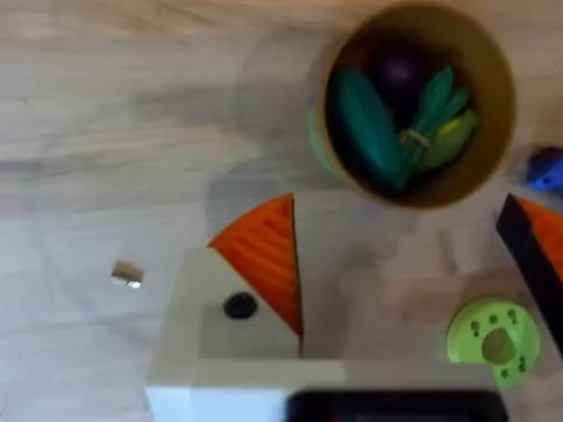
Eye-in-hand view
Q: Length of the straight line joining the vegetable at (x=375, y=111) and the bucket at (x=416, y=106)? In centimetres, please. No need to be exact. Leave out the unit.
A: 4
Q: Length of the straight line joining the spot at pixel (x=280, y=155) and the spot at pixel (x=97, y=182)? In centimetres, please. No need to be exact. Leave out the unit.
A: 15
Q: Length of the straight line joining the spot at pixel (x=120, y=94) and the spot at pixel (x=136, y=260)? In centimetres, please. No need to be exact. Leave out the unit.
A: 14
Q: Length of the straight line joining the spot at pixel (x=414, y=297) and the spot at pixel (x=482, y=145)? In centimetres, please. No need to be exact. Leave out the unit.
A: 15
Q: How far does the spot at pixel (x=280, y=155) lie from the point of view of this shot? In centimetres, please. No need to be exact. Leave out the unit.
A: 37
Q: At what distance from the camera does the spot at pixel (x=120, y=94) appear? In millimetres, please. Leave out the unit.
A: 354
